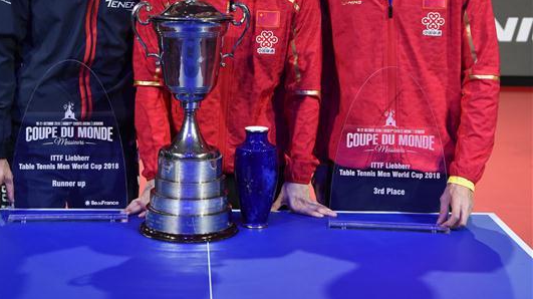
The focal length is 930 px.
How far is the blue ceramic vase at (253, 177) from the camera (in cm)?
221.9
